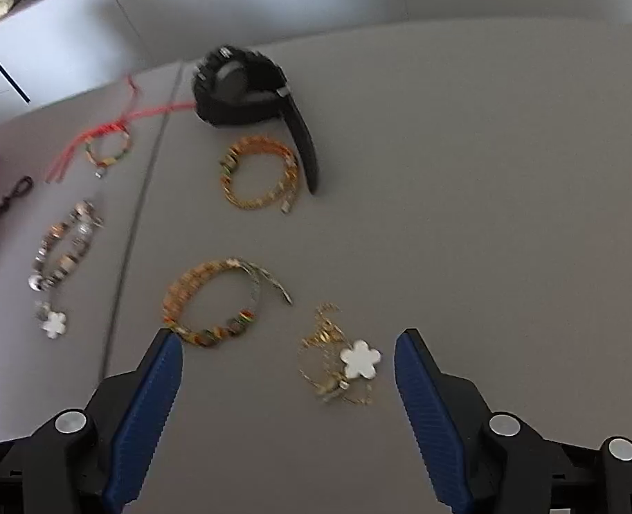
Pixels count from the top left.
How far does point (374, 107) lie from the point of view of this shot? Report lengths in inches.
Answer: about 11.3in
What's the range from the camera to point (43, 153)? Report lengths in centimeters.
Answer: about 35.6cm
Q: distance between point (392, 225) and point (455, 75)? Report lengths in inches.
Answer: about 5.6in
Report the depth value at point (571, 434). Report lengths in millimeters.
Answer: about 169mm
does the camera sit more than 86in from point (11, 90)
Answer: nope
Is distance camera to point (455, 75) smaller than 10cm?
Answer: nope
